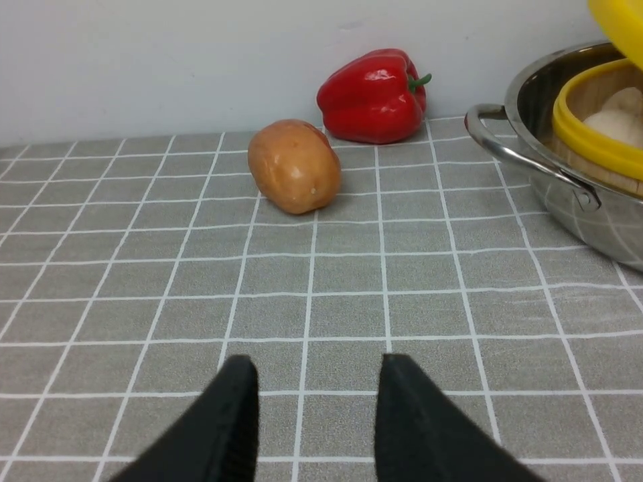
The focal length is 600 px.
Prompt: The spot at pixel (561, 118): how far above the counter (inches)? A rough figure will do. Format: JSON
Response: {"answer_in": 3}

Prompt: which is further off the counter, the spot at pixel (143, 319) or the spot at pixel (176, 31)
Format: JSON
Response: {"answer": "spot at pixel (176, 31)"}

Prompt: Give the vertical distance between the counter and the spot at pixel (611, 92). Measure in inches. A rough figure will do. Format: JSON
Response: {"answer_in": 3}

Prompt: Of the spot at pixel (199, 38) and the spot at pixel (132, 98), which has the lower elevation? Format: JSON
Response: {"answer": "spot at pixel (132, 98)"}

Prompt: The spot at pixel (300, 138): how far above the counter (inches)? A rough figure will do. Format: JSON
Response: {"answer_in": 2}

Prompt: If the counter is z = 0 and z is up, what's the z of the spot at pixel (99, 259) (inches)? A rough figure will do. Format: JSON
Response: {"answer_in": 0}

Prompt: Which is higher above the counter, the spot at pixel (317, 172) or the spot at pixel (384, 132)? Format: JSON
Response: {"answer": "spot at pixel (317, 172)"}

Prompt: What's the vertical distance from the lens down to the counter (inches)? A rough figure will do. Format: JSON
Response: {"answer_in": 10}

